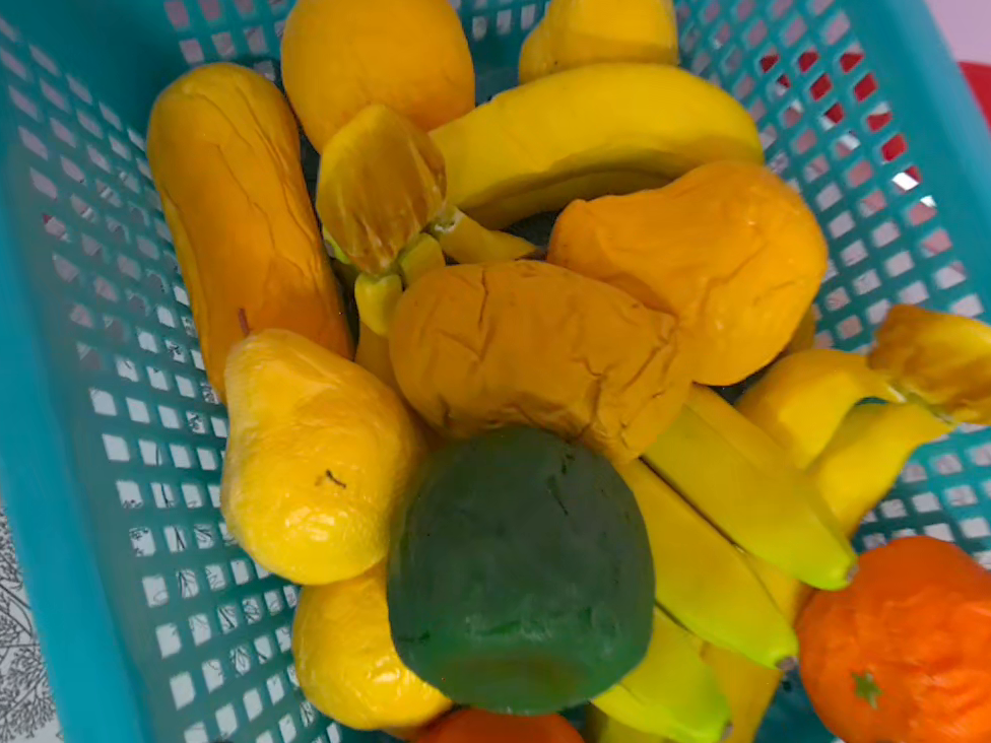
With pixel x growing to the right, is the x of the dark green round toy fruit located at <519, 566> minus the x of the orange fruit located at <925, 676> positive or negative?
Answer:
negative
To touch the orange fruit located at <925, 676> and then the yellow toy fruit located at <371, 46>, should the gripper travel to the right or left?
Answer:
left
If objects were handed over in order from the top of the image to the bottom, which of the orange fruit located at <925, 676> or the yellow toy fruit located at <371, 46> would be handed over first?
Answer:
the yellow toy fruit
